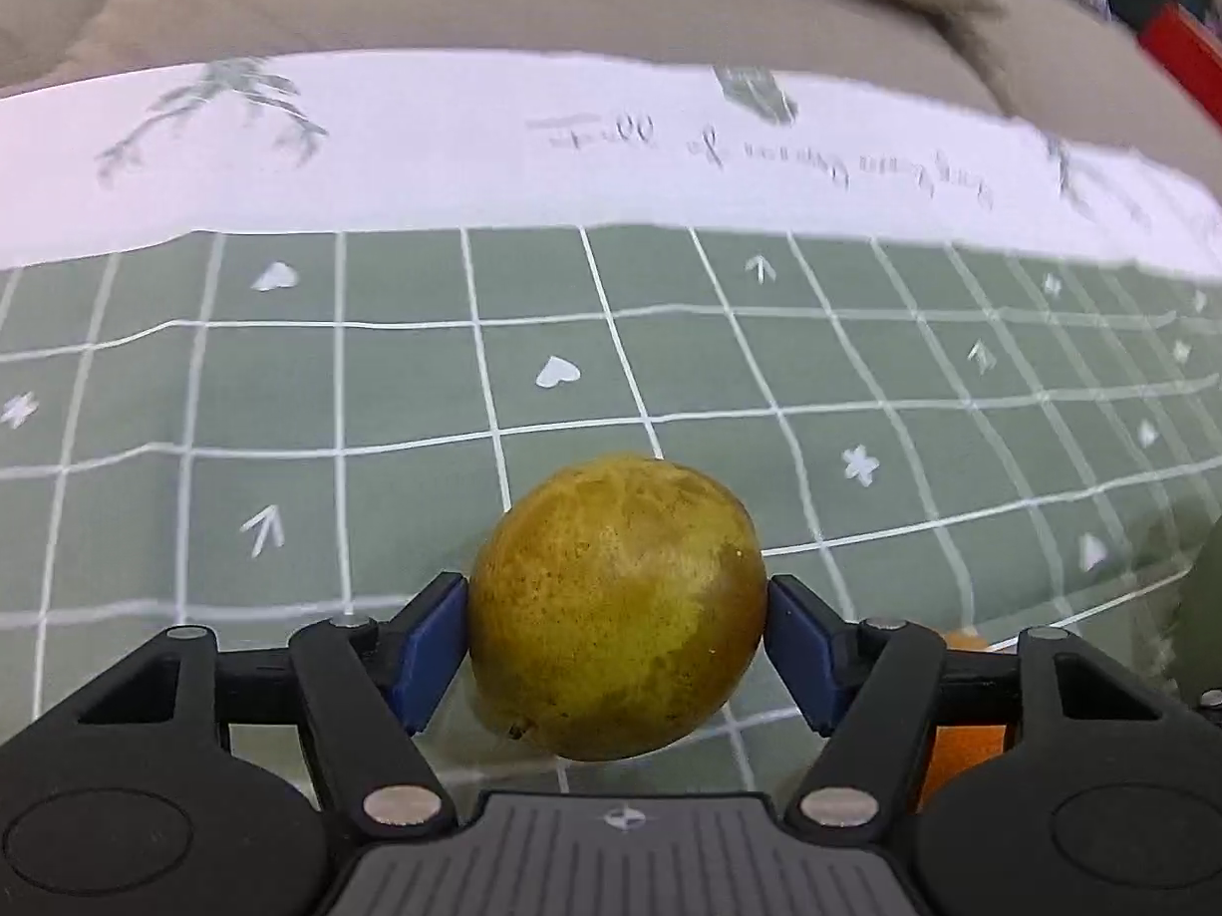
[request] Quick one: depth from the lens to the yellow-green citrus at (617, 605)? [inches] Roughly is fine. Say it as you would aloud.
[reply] five inches
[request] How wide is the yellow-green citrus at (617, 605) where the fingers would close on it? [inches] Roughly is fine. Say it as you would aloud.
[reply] two inches
